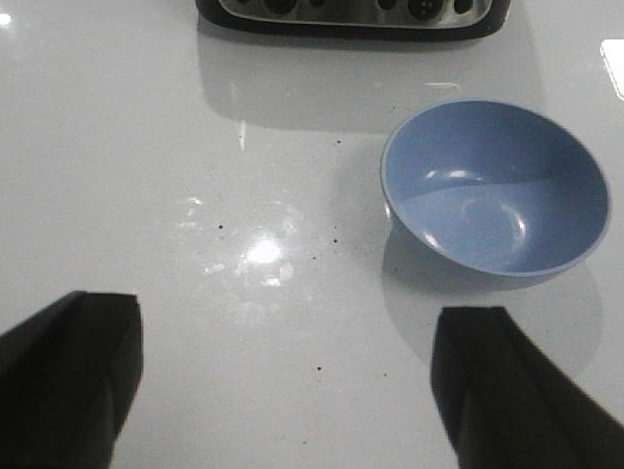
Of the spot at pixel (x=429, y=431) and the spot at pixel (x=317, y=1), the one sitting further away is the spot at pixel (x=317, y=1).
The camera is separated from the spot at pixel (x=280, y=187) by 411 mm.
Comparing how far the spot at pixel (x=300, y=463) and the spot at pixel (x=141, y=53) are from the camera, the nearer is the spot at pixel (x=300, y=463).
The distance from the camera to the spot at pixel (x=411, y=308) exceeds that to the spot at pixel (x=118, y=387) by 266 mm.
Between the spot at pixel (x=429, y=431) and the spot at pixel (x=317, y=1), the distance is 324 mm.
